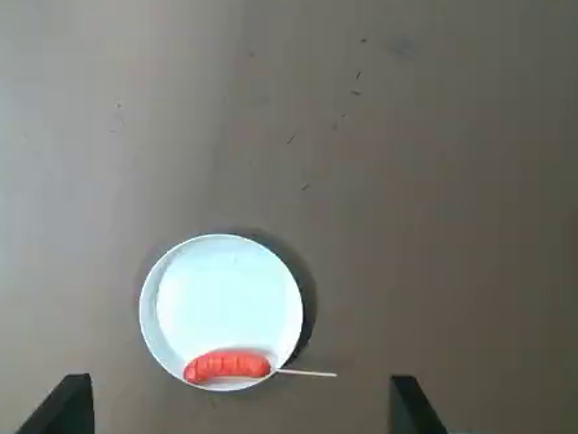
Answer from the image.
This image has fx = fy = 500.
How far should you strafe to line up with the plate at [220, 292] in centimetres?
5.2 left
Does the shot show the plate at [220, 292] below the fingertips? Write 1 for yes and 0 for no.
0
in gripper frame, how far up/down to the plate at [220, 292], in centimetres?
9.4 down
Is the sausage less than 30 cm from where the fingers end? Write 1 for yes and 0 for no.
0
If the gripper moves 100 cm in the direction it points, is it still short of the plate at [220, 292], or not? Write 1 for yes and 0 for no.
0
